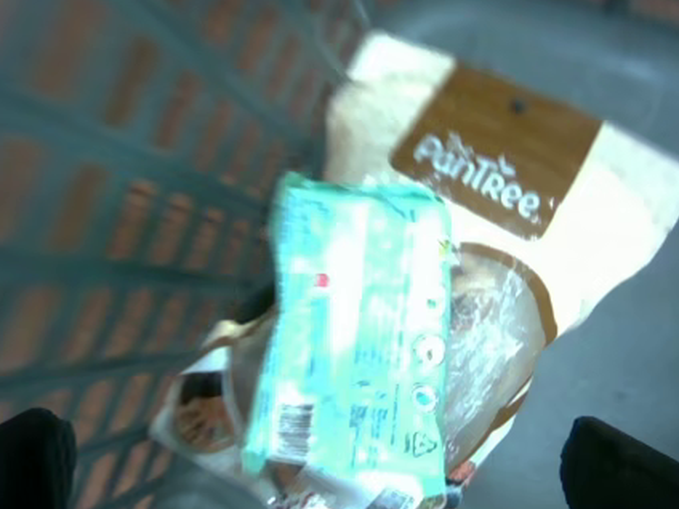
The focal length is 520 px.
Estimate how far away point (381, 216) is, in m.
0.195
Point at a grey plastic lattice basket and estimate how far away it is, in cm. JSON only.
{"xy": [60, 117], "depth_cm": 12.1}
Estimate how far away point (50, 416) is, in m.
0.093
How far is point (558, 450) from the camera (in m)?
0.232
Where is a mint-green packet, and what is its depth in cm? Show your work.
Location: (351, 383)
Opposite edges: (342, 477), (376, 186)
Size in pixels = √((376 − 342)² + (477 − 186)²) = 293 px
Real size ≈ 11.1 cm
Distance from the camera = focal length × real size / size in pixels = 520 × 11.1 / 293 = 19.7 cm
